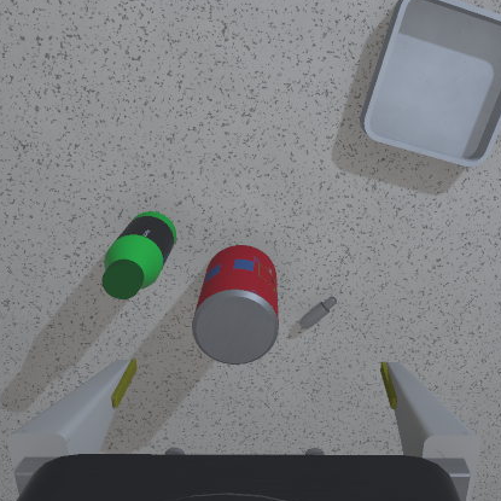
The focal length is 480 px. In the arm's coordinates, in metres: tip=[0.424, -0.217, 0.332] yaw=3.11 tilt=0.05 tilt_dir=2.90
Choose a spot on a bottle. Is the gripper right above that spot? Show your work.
Bottle: at (138, 255)
Where the gripper would land: (264, 168)
Gap right in the image ~ -0.103 m
Gap up in the image ~ -0.053 m
Image right, in the arm's axes = (cos(yaw), sin(yaw)) = (cos(3.11), sin(3.11)) = (-1.000, 0.032)
Image up, in the arm's axes = (-sin(yaw), cos(yaw)) = (-0.032, -1.000)
Move = gap right * image right + gap up * image up = -0.103 * (-1.000, 0.032) + (-0.053) * (-0.032, -1.000) = (0.105, 0.050) m
Goal = tip + move = (0.424, -0.217) + (0.105, 0.050) = (0.529, -0.167) m
Distance to move = sqrt(0.105**2 + 0.050**2) = 0.116 m
Lined up (within 0.02 m)? 0.116 >= 0.02, so no
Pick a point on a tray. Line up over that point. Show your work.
Tray: at (446, 77)
Where the gripper would land: (264, 168)
Gap right in the image ~ 0.171 m
Gap up in the image ~ 0.089 m
Image right, in the arm's axes = (cos(yaw), sin(yaw)) = (cos(3.11), sin(3.11)) = (-1.000, 0.032)
Image up, in the arm's axes = (-sin(yaw), cos(yaw)) = (-0.032, -1.000)
Move = gap right * image right + gap up * image up = 0.171 * (-1.000, 0.032) + 0.089 * (-0.032, -1.000) = (-0.174, -0.084) m
Goal = tip + move = (0.424, -0.217) + (-0.174, -0.084) = (0.250, -0.301) m
Distance to move = sqrt((-0.174)**2 + (-0.084)**2) = 0.193 m
Lined up already (within 0.02 m)? 0.193 >= 0.02, so no
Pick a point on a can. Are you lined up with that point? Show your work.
Can: at (237, 307)
Where the gripper would land: (264, 168)
Gap right in the image ~ -0.022 m
Gap up in the image ~ -0.094 m
Image right, in the arm's axes = (cos(yaw), sin(yaw)) = (cos(3.11), sin(3.11)) = (-1.000, 0.032)
Image up, in the arm's axes = (-sin(yaw), cos(yaw)) = (-0.032, -1.000)
Move = gap right * image right + gap up * image up = -0.022 * (-1.000, 0.032) + (-0.094) * (-0.032, -1.000) = (0.025, 0.093) m
Goal = tip + move = (0.424, -0.217) + (0.025, 0.093) = (0.449, -0.124) m
Distance to move = sqrt(0.025**2 + 0.093**2) = 0.096 m
Lined up (within 0.02 m)? 0.096 >= 0.02, so no
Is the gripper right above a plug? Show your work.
Plug: at (318, 313)
Where the gripper would land: (264, 168)
Gap right in the image ~ 0.058 m
Gap up in the image ~ -0.154 m
Image right, in the arm's axes = (cos(yaw), sin(yaw)) = (cos(3.11), sin(3.11)) = (-1.000, 0.032)
Image up, in the arm's axes = (-sin(yaw), cos(yaw)) = (-0.032, -1.000)
Move = gap right * image right + gap up * image up = 0.058 * (-1.000, 0.032) + (-0.154) * (-0.032, -1.000) = (-0.053, 0.156) m
Goal = tip + move = (0.424, -0.217) + (-0.053, 0.156) = (0.371, -0.061) m
Distance to move = sqrt((-0.053)**2 + 0.156**2) = 0.165 m
Lined up (within 0.02 m)? 0.165 >= 0.02, so no
